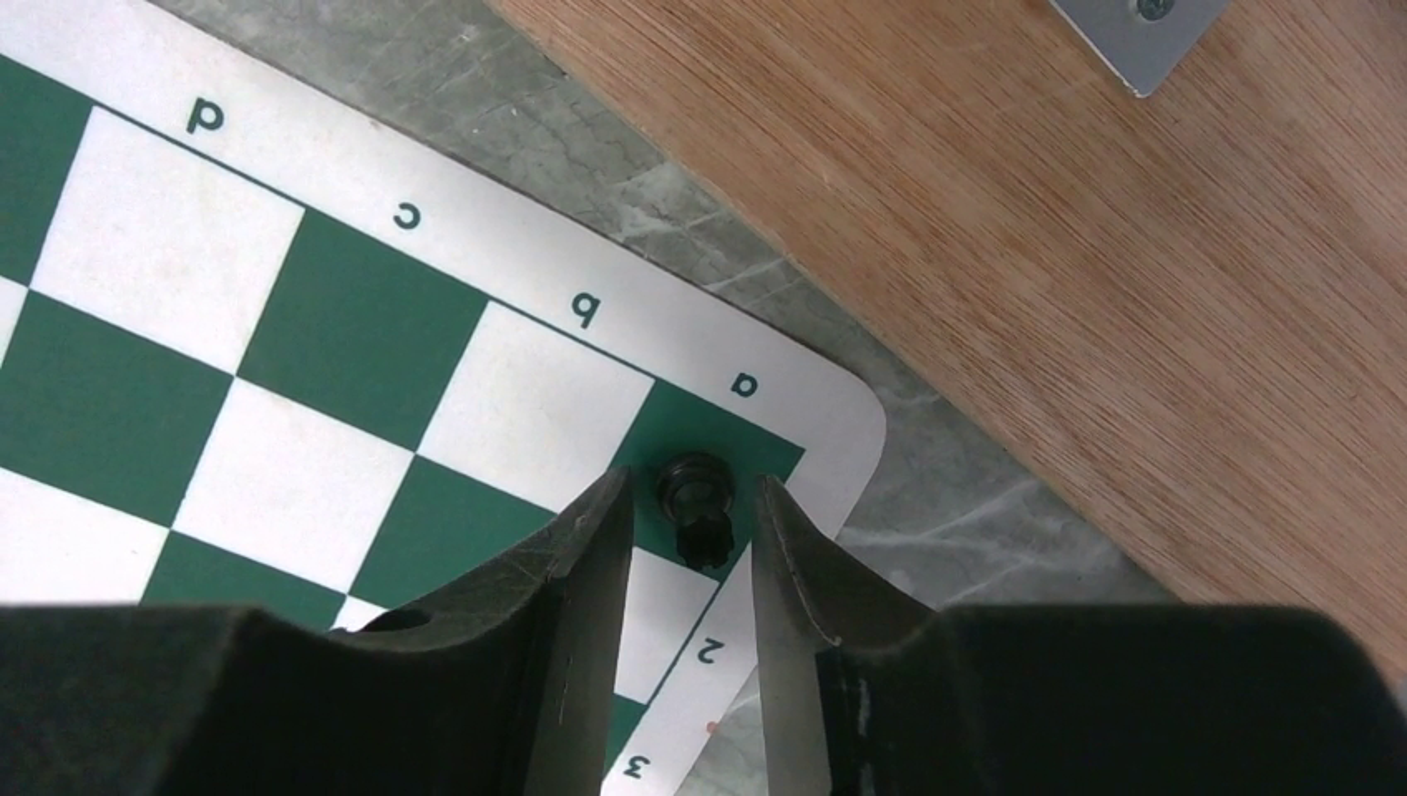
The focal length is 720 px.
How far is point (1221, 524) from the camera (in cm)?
16.9
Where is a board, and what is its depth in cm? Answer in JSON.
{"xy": [339, 360], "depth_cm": 14.2}
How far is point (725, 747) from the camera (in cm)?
18.2
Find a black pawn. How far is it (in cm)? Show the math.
Pixel: (696, 476)
Edge pixels: (696, 453), (696, 569)
Apparent span = 569 − 453 = 116 px
Real span ≈ 2.4 cm
Distance from the camera = focal length × real span / apparent span = 720 × 2.4 / 116 = 14.9 cm
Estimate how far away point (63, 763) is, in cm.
3.0
